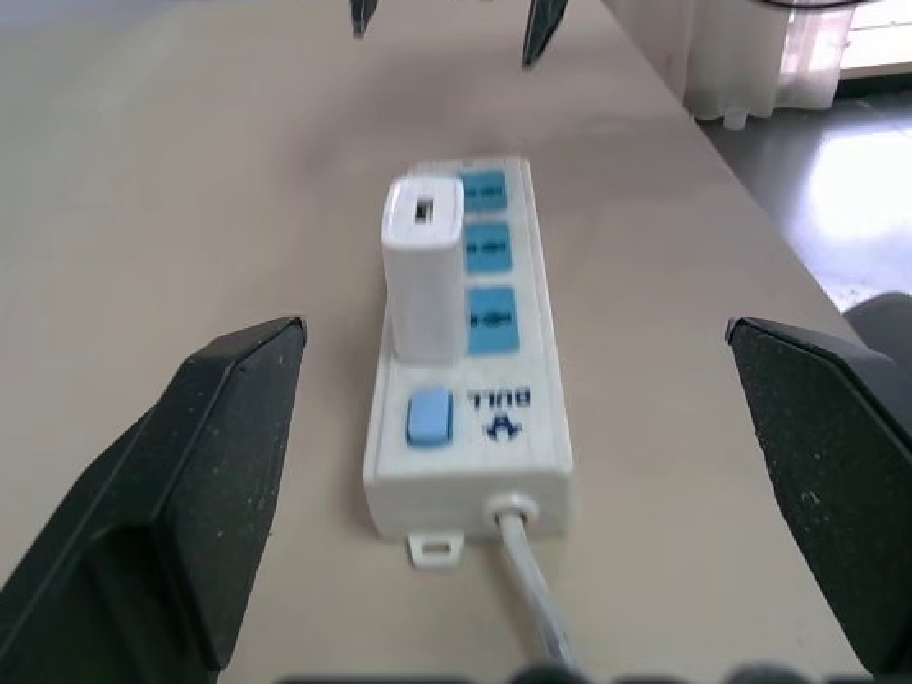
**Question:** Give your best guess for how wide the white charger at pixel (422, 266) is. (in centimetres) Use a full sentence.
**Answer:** From the image, the width of the white charger at pixel (422, 266) is estimated at 2.3 cm.

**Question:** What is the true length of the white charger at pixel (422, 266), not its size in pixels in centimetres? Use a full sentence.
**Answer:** End to end, the white charger at pixel (422, 266) spans about 6.0 cm.

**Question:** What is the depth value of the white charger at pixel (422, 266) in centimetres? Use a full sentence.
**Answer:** The depth of the white charger at pixel (422, 266) is 18.2 cm.

